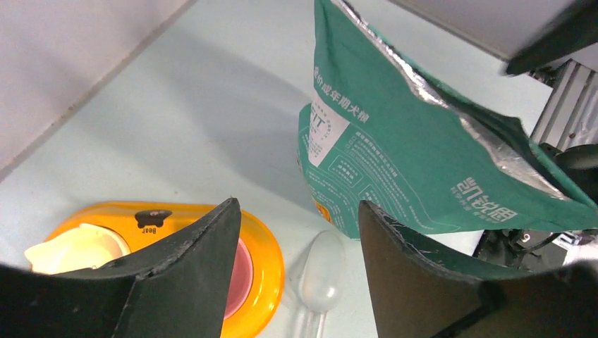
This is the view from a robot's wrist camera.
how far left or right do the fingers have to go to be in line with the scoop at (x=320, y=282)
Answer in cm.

right 3.2 cm

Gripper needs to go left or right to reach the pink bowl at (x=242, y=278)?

left

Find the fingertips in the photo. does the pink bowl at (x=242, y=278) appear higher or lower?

lower

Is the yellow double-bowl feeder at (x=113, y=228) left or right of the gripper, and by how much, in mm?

left 273 mm

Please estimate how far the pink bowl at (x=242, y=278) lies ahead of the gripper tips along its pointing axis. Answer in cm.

7.5 cm

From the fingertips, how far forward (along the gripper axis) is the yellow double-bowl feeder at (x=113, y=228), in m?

0.133 m

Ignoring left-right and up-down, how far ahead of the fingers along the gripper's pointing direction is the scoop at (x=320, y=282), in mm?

80 mm

